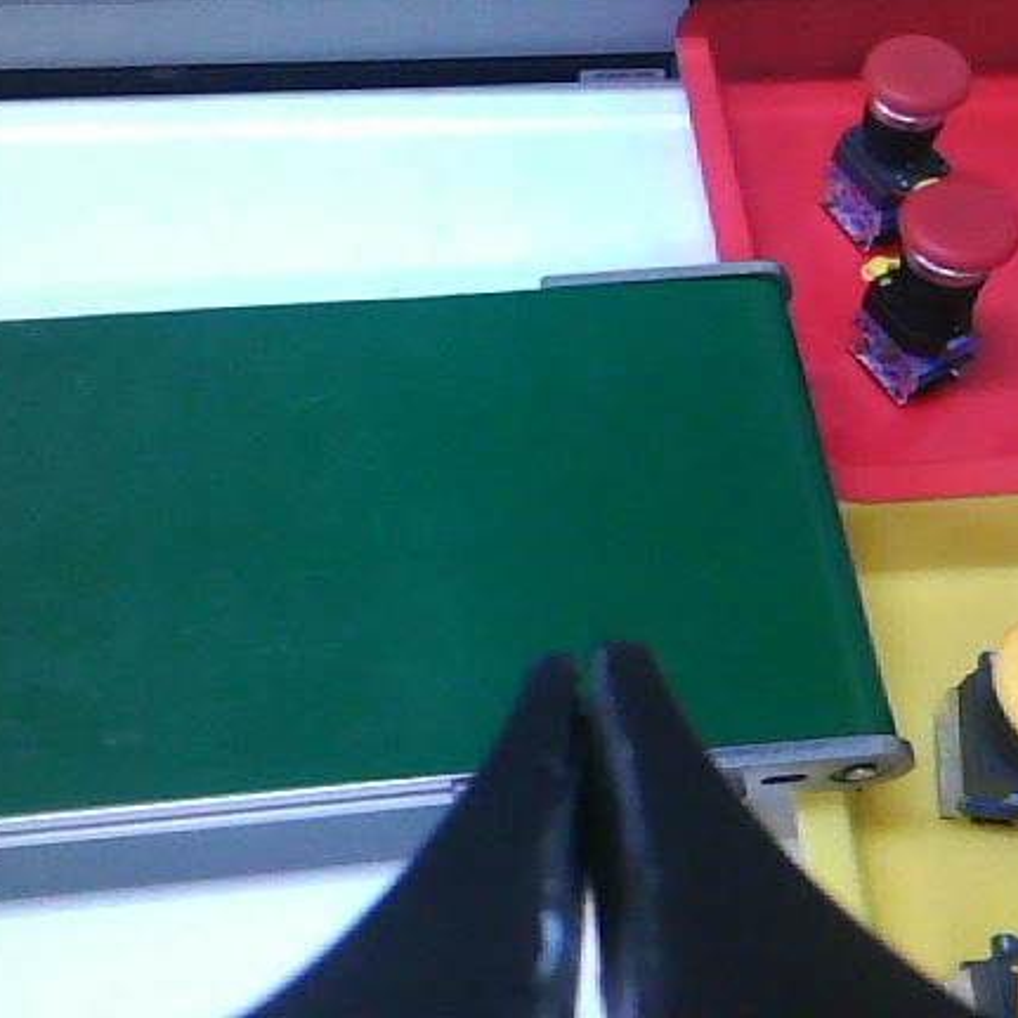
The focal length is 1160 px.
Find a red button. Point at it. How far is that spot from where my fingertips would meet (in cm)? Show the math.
Where the fingertips would meet: at (610, 742), depth ~ 11.7 cm
Red button: at (915, 74), depth ~ 40.8 cm
Ahead = object depth - fingertip depth = 40.8 - 11.7 = 29.1 cm
Right of the fingertips ~ 11.4 cm
Down from the fingertips ~ -15.4 cm
Total distance = sqrt(ahead**2 + right**2 + down**2) = sqrt(29.1**2 + 11.4**2 + (-15.4)**2) = 34.8 cm
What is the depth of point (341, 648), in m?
0.294
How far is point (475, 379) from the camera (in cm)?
34.1
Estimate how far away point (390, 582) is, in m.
0.305
